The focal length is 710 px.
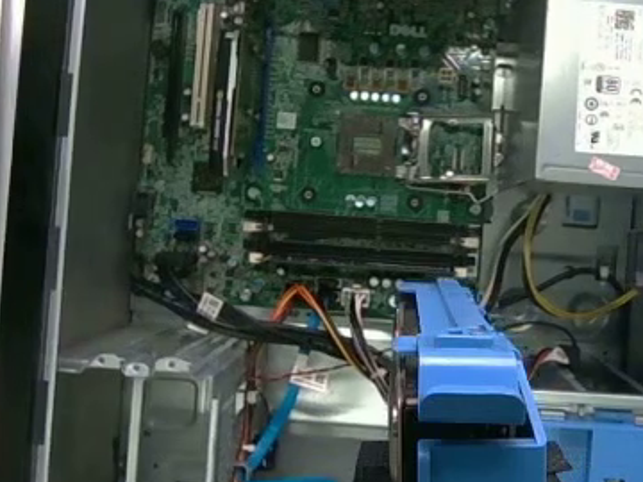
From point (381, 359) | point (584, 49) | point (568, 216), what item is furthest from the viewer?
point (568, 216)

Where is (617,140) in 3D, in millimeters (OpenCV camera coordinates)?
(149, -51, 342)

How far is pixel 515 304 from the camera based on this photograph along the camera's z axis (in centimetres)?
49.2

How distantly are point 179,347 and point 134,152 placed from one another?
0.150 meters

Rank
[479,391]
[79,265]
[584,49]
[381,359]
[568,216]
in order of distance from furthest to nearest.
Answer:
1. [568,216]
2. [381,359]
3. [79,265]
4. [584,49]
5. [479,391]

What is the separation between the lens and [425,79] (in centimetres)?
48.9

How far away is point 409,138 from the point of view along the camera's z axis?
0.490 m

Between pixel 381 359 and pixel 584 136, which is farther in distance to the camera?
pixel 381 359

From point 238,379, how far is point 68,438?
0.314 feet

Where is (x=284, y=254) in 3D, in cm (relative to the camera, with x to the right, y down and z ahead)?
(-2.4, 0.9, 49.6)

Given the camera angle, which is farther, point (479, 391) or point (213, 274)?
point (213, 274)

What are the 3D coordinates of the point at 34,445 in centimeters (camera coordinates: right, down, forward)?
(-13.9, 9.9, 37.0)

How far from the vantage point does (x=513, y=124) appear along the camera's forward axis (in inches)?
17.53

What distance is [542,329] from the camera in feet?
1.586

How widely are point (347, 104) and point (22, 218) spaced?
0.747 feet

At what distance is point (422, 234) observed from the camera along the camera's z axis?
0.488 meters

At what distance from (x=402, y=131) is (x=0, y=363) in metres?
0.281

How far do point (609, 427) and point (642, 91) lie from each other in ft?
0.552

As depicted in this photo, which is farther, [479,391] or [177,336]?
[177,336]

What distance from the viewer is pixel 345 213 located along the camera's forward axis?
0.498 meters

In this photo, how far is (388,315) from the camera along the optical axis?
0.494 m

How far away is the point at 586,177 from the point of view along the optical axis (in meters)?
0.344

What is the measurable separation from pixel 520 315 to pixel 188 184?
0.250m
